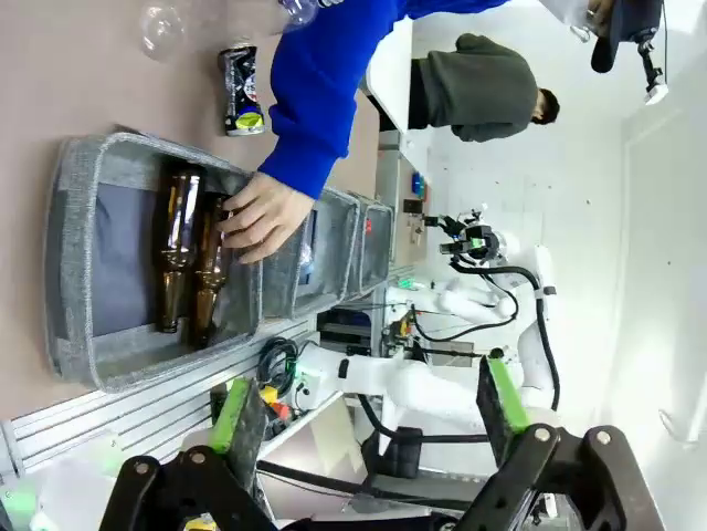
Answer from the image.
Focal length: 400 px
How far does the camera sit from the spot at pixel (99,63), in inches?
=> The depth is 12 in.
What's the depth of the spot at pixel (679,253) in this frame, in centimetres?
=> Maybe 216 cm.
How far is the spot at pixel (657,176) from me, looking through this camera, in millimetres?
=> It's about 2523 mm away.
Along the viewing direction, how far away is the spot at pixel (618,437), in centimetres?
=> The spot at pixel (618,437) sits about 8 cm away.
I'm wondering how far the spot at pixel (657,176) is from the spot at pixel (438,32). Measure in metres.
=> Roughly 2.28 m.
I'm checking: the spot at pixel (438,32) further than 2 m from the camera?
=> yes
